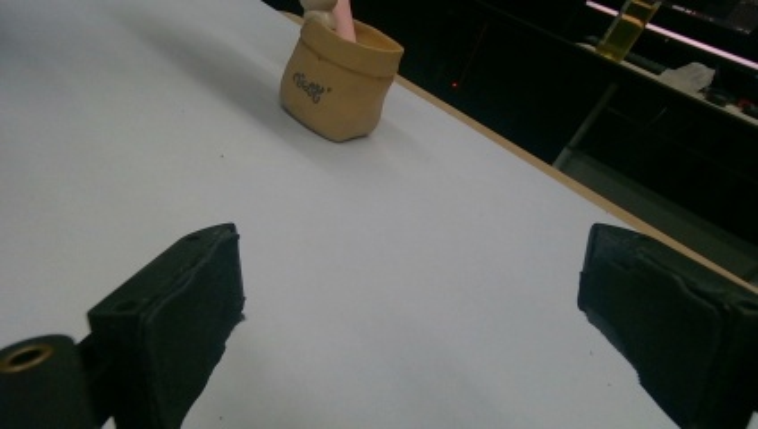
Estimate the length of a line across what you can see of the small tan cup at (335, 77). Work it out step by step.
Actual size ≈ 7.7 cm
Endpoints: (290, 61), (384, 95)
Size in pixels = √((384 − 290)² + (95 − 61)²) = 100 px
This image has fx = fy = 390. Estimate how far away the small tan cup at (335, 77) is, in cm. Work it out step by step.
Depth = focal length × actual size / size in pixels = 390 × 7.7 / 100 = 30.0 cm
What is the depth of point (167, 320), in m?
0.062
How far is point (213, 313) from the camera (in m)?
0.076
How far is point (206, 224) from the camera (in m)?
0.193
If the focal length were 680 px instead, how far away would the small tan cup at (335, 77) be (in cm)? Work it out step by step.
Depth = focal length × actual size / size in pixels = 680 × 7.7 / 100 = 52.4 cm
